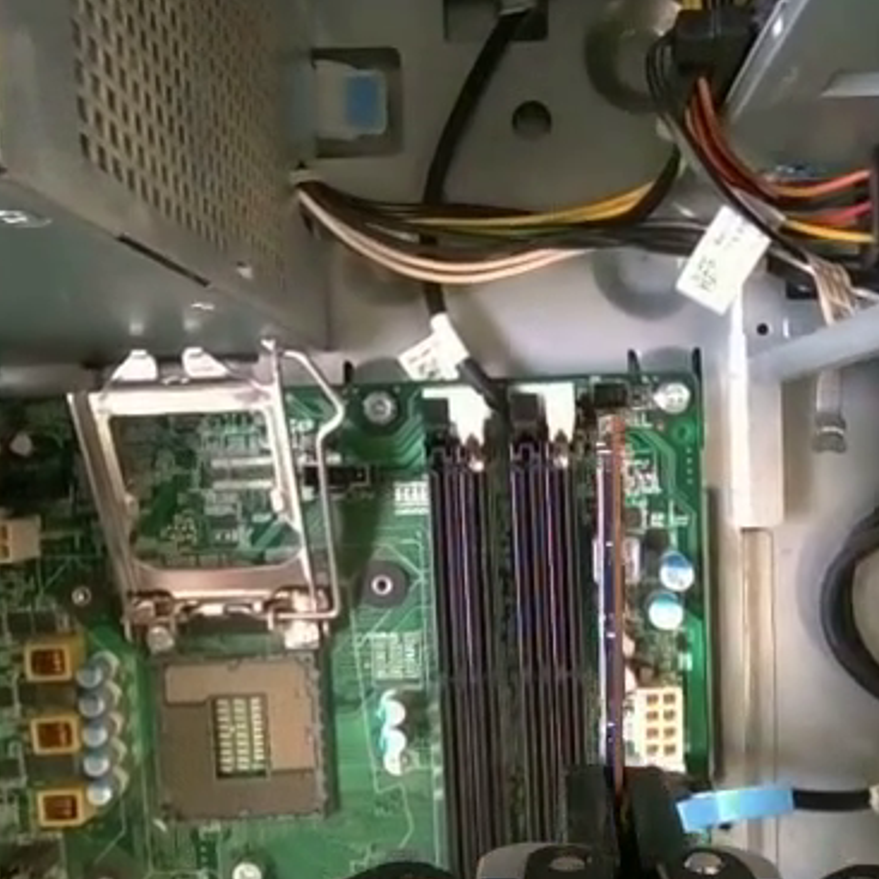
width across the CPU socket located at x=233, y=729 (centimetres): 4
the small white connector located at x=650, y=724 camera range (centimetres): 23
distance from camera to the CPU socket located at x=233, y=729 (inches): 9
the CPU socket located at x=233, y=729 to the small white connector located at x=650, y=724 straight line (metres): 0.10
